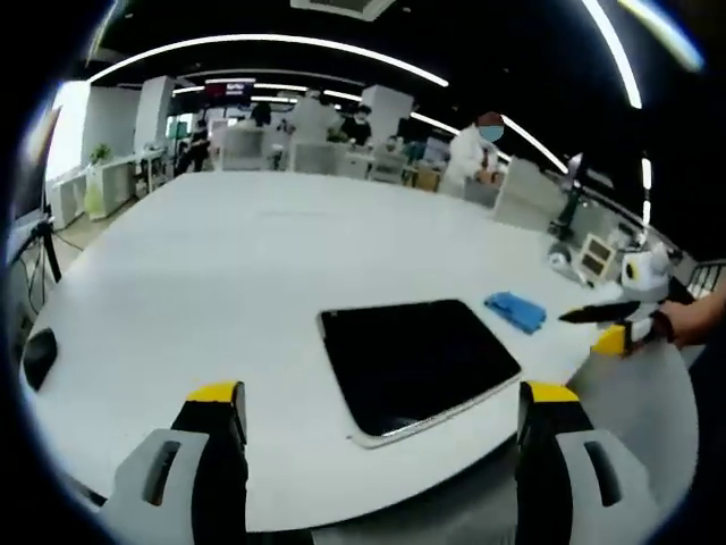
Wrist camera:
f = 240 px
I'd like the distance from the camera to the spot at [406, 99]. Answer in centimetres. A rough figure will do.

Its depth is about 367 cm.

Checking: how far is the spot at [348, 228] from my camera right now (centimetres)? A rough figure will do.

55 cm or so.

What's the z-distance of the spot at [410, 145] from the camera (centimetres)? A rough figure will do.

About 382 cm from the camera.

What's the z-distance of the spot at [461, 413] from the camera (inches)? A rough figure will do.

The camera is 8 in from the spot at [461, 413].

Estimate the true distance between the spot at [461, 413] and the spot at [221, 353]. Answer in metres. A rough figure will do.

Around 0.25 m.

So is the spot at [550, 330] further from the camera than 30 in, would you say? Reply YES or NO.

NO.

